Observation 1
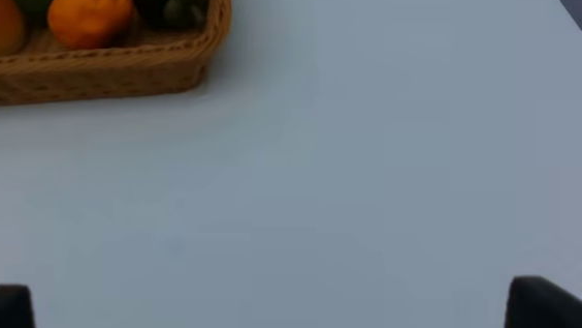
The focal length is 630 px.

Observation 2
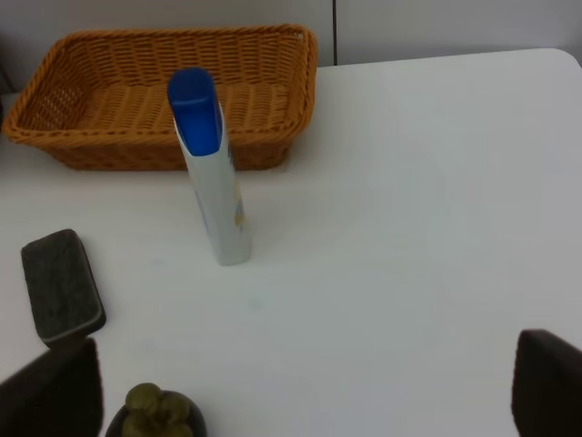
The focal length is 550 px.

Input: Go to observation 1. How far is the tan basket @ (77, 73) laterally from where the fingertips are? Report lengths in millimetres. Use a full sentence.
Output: The left/right gap between the gripper fingers and the tan basket @ (77, 73) measures 129 mm left.
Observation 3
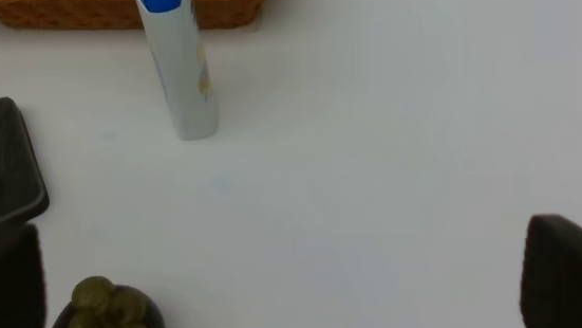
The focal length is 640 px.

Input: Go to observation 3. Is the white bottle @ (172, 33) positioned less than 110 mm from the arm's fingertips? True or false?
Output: False
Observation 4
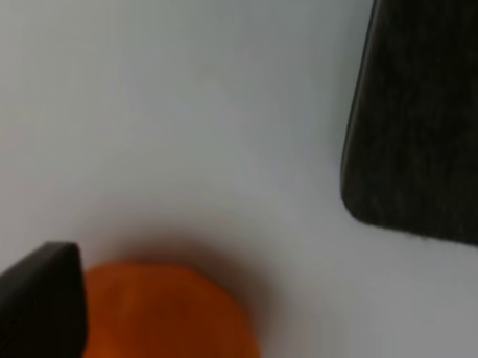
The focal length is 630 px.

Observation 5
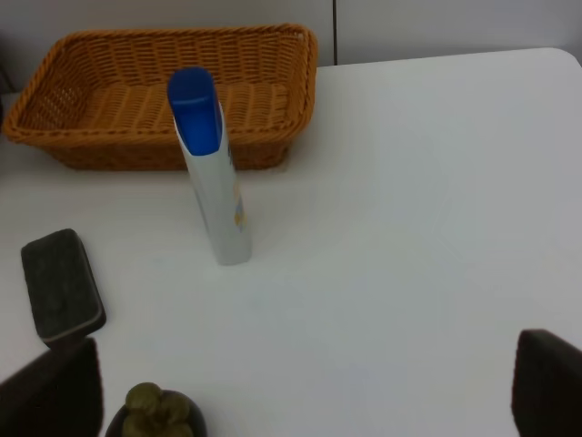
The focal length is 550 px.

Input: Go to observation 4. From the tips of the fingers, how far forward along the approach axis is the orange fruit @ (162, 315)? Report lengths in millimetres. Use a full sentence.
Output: The approach depth from the fingertips to the orange fruit @ (162, 315) is about 45 mm.
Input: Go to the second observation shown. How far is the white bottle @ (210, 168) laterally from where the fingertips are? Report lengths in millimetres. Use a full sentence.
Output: The left-right offset of the white bottle @ (210, 168) with respect to the end effector is 51 mm left.
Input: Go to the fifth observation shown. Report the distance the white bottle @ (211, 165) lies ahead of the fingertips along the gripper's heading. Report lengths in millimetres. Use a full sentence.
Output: In the gripper's forward direction, the gap from the tips to the white bottle @ (211, 165) measures 267 mm.
